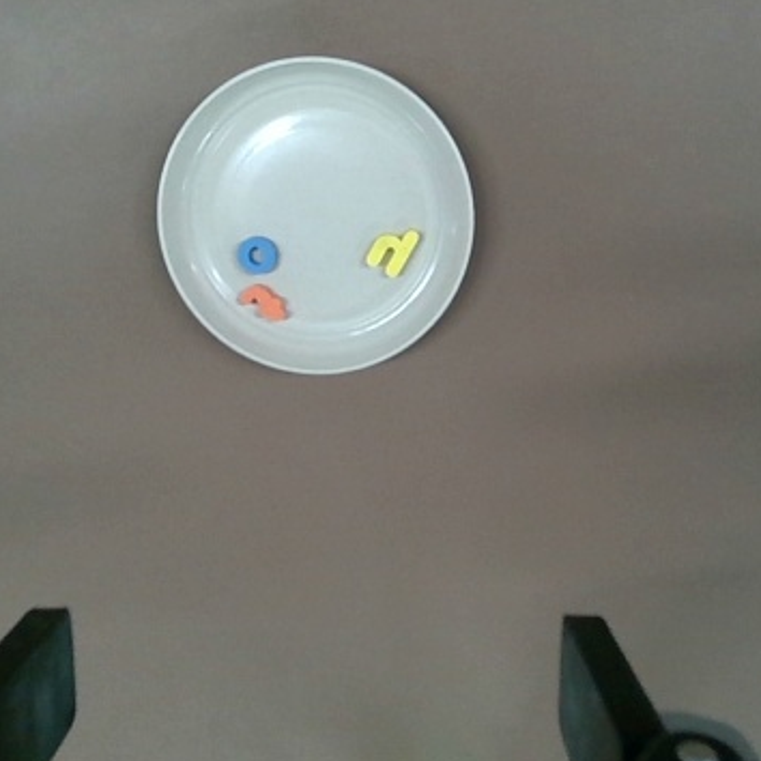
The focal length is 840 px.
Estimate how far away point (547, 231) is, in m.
0.536
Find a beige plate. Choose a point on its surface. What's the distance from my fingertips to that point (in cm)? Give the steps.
Where the fingertips would meet: at (324, 633), depth: about 16.4 cm
Beige plate: at (312, 134), depth: about 52.4 cm
Ahead = object depth - fingertip depth = 52.4 - 16.4 = 36.0 cm
Right of the fingertips: about -3.1 cm
Down from the fingertips: about -18.3 cm
Distance = sqrt(ahead^2 + right^2 + down^2) = sqrt(36.0^2 + (-3.1)^2 + (-18.3)^2) = 40.5 cm
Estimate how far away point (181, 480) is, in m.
0.597
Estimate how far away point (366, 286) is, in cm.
54.9
